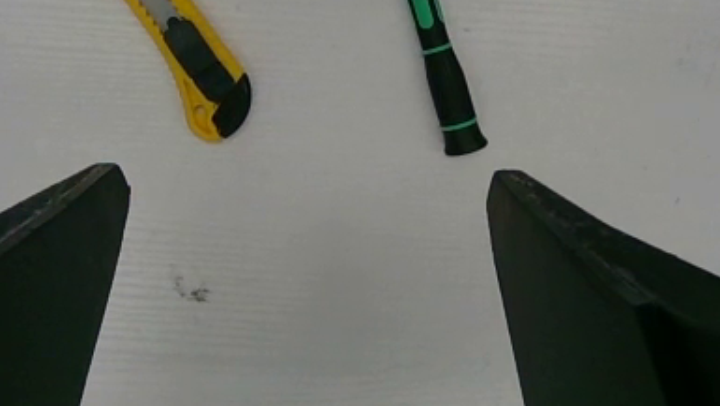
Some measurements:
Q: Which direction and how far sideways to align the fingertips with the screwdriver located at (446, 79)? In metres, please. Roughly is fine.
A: 0.05 m to the right.
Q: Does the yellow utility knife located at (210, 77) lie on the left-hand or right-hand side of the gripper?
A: Left.
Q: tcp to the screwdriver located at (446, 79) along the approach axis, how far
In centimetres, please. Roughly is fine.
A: Approximately 13 cm.
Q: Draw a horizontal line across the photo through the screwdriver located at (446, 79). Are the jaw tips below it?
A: Yes.
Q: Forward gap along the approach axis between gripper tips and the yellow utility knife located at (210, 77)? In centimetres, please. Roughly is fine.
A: Approximately 12 cm.
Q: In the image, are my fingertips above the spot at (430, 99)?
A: No.
